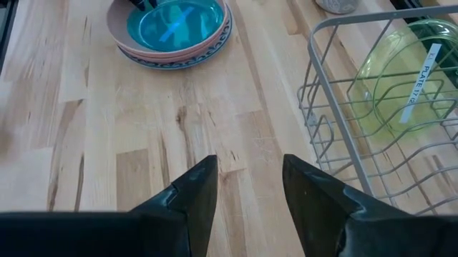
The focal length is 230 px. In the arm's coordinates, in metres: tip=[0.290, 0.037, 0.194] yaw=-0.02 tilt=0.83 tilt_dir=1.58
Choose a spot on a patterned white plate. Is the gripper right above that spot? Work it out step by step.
Patterned white plate: at (174, 64)
Going straight down, the gripper lands at: (242, 216)
Error right in the image ≈ -0.101 m
Error up in the image ≈ 0.224 m
Image right, in the arm's axes = (cos(yaw), sin(yaw)) = (cos(-0.02), sin(-0.02)) = (1.000, -0.020)
Image up, in the arm's axes = (-sin(yaw), cos(yaw)) = (0.020, 1.000)
Move = error right * image right + error up * image up = -0.101 * (1.000, -0.020) + 0.224 * (0.020, 1.000) = (-0.097, 0.226) m
Goal = tip + move = (0.290, 0.037) + (-0.097, 0.226) = (0.193, 0.263) m
Length of the move = sqrt((-0.097)^2 + 0.226^2) = 0.246 m
Lined up (within 0.02 m)? 0.246 >= 0.02, so no
